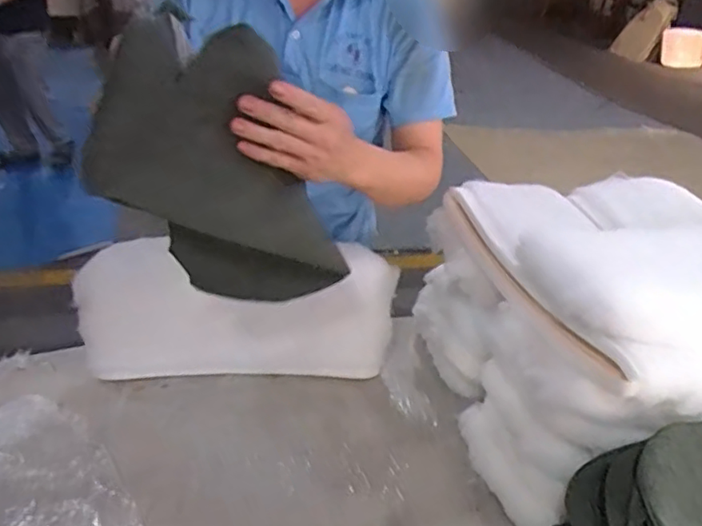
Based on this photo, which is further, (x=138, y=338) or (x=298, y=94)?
(x=138, y=338)

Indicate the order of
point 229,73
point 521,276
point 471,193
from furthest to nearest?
point 471,193
point 521,276
point 229,73

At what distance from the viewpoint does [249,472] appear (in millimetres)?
860

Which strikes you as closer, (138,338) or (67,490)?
(67,490)

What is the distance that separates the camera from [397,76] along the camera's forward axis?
932mm

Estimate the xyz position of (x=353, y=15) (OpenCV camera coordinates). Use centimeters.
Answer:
(0.4, -35.5, 89.2)

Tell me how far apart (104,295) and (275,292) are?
29.8cm

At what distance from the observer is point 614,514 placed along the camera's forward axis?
0.610 m

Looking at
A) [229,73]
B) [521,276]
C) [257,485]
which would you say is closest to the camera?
[229,73]

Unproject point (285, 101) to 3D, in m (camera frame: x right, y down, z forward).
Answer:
(-0.065, -0.160, 0.613)

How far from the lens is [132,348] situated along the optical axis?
96.8 cm

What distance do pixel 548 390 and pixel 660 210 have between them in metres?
0.490

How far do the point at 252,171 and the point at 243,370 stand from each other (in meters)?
0.435

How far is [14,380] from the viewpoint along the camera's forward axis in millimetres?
975

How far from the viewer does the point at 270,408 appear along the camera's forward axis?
962 millimetres

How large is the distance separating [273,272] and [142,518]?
1.144 ft

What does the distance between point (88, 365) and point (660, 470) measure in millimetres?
797

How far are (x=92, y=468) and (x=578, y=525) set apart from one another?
0.600m

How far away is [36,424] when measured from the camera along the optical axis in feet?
2.829

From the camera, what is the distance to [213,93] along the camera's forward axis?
23.41 inches

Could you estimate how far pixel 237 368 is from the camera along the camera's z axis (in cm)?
99.9

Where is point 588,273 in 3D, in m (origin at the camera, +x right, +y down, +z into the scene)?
(0.256, 0.012, 0.668)
